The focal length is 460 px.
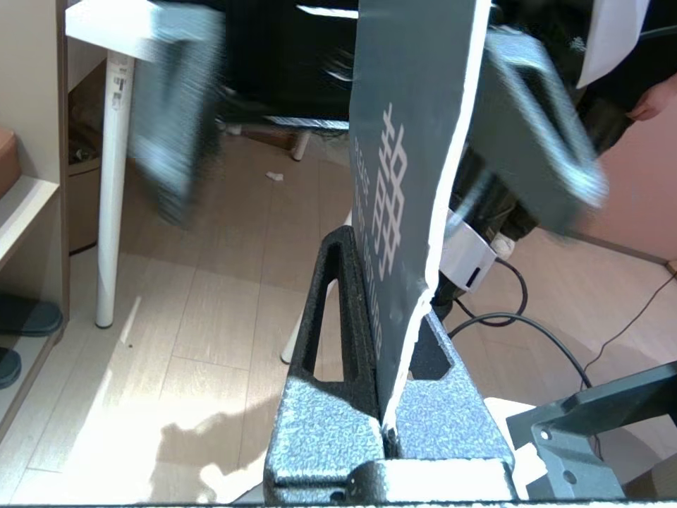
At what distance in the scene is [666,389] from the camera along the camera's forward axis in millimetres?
276

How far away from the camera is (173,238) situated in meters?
1.388

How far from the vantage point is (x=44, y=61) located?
2.133ft

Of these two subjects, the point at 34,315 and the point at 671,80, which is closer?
the point at 34,315

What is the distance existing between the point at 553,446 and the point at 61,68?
781mm

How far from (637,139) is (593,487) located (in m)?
2.267

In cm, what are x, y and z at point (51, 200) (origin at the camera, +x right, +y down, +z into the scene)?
(-50.1, -9.3, 77.5)

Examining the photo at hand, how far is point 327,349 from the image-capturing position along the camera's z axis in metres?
1.328

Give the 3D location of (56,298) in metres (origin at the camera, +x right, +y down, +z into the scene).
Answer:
(-0.619, 0.098, 0.970)

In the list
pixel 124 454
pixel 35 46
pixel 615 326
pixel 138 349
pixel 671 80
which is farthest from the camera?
pixel 615 326

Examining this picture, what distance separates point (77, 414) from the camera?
0.927 meters

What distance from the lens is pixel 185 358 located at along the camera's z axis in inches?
44.07

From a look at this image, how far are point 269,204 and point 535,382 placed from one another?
1.108 meters

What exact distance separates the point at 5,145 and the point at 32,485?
610 mm

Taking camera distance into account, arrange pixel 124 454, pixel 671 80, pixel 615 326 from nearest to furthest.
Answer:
pixel 124 454, pixel 671 80, pixel 615 326

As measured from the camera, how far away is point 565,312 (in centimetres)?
193.0

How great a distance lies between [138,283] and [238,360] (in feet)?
1.145

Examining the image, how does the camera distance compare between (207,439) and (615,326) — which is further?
(615,326)

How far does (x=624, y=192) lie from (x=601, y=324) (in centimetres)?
72.4

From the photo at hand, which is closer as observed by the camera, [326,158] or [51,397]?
[51,397]

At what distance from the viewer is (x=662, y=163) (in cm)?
218.6

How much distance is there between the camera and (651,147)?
6.982ft

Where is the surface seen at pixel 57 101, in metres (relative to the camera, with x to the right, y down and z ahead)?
(-0.437, -0.236, 0.691)
